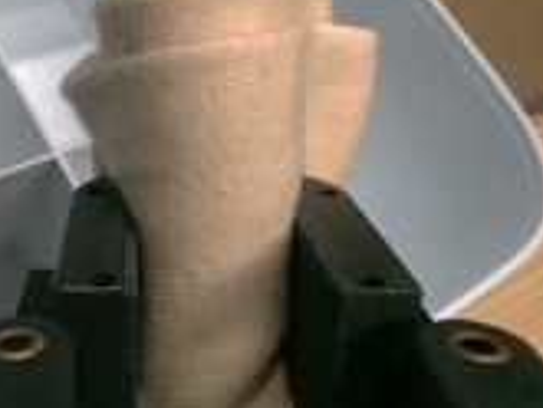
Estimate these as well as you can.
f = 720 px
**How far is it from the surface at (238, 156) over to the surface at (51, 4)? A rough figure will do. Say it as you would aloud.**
Nineteen centimetres

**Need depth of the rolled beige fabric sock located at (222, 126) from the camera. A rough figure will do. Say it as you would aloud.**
Eight centimetres

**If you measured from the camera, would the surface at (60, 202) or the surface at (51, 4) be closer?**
The surface at (60, 202)

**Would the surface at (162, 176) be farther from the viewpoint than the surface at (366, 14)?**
No

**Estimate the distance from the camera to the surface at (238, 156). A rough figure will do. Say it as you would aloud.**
Nine centimetres

